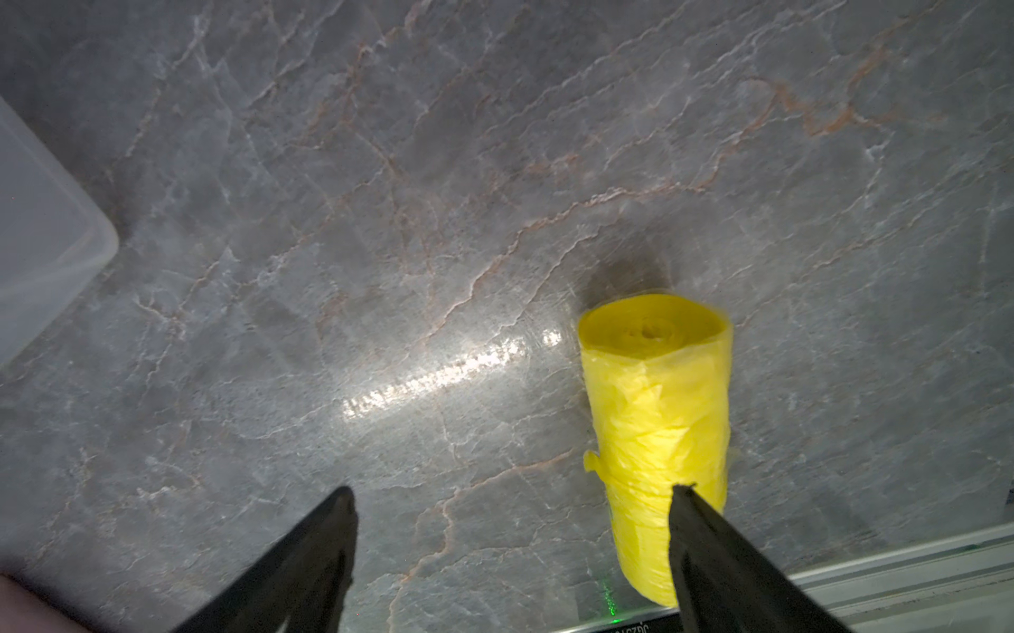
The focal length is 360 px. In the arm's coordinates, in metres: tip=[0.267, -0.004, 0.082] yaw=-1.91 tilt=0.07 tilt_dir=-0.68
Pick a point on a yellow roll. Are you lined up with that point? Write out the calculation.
Yellow roll: at (656, 341)
Spot straight below the gripper: (507, 362)
Error right in the picture ≈ 0.048 m
Error up in the picture ≈ 0.030 m
Picture right, in the arm's axes = (cos(yaw), sin(yaw)) = (cos(-1.91), sin(-1.91)) = (-0.333, -0.943)
Picture up, in the arm's axes = (-sin(yaw), cos(yaw)) = (0.943, -0.333)
Move = error right × picture right + error up × picture up = 0.048 × (-0.333, -0.943) + 0.030 × (0.943, -0.333) = (0.012, -0.055) m
Goal = tip + move = (0.267, -0.004) + (0.012, -0.055) = (0.279, -0.059) m
Length of the move = √(0.012² + (-0.055)²) = 0.056 m
Lined up (within 0.02 m)? 0.056 ≥ 0.02, so no
